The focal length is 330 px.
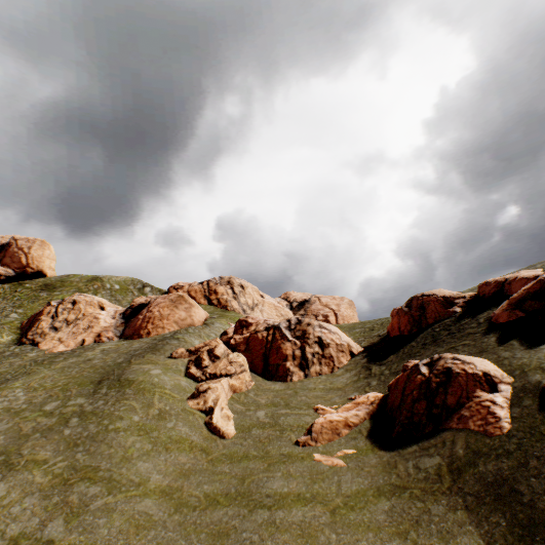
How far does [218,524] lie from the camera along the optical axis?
36.5ft

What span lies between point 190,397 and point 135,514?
9.08 meters

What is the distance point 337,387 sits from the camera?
2385 centimetres

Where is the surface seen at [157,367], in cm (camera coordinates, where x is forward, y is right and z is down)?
(2387, -843, 717)

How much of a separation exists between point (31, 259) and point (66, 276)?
771 centimetres

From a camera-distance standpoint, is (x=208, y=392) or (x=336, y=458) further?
(x=208, y=392)

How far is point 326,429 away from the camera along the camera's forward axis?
16.4 meters

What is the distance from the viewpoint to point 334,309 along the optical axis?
210 feet

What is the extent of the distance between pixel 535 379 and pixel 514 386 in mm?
787

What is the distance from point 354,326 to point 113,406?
110ft

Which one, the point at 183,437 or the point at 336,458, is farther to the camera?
the point at 183,437

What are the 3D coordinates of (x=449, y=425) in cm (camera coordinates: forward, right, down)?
(1328, 745, 652)

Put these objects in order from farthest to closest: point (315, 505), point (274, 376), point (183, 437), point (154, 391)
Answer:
1. point (274, 376)
2. point (154, 391)
3. point (183, 437)
4. point (315, 505)

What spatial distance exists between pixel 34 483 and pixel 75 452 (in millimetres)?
2047

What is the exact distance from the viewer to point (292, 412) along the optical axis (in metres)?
20.3

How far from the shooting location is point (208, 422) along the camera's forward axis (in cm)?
1860

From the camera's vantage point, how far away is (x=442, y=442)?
1257 cm

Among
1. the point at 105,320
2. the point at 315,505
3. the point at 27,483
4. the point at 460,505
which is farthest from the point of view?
the point at 105,320

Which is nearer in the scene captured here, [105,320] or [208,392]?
[208,392]

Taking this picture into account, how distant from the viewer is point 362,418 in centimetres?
1713

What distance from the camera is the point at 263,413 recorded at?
67.7ft

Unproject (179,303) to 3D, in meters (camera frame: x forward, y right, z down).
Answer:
(37.06, -10.49, 3.71)

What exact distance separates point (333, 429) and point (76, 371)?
2077cm
